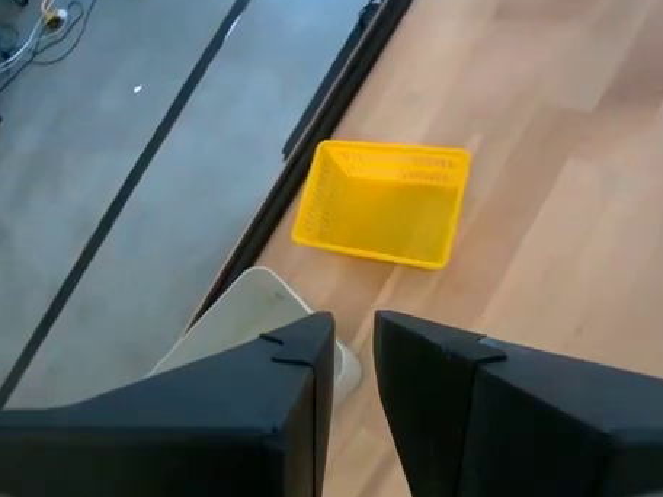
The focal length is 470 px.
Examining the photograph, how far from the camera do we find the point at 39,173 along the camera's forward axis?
1.84 metres

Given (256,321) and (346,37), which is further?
(346,37)

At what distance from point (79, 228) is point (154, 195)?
1.101 feet

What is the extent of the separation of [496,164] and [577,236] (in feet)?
0.33

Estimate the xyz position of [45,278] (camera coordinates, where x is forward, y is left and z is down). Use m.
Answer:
(1.640, 1.039, 0.108)

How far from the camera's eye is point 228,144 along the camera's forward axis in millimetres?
1578

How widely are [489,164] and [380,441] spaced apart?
0.28m

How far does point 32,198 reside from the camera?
1807 mm

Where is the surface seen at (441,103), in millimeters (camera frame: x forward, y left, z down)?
(517, -117, -156)

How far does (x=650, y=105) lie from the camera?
444 millimetres

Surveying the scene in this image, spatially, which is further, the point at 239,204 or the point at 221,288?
the point at 239,204

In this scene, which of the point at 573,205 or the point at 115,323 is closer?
the point at 573,205

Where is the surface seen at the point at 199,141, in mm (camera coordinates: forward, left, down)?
(1621, 461, -372)

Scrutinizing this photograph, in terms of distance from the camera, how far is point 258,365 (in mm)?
68

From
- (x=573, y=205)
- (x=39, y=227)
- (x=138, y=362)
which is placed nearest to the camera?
(x=573, y=205)

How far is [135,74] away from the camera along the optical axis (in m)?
1.85

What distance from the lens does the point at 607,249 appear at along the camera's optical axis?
0.41 m

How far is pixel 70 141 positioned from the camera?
184.4 cm

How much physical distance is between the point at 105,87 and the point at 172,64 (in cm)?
32.7

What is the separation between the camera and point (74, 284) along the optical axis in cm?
159.7

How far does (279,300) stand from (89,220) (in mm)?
1456

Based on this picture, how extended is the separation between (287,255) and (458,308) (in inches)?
7.47

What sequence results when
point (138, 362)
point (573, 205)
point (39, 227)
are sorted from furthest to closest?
point (39, 227) → point (138, 362) → point (573, 205)
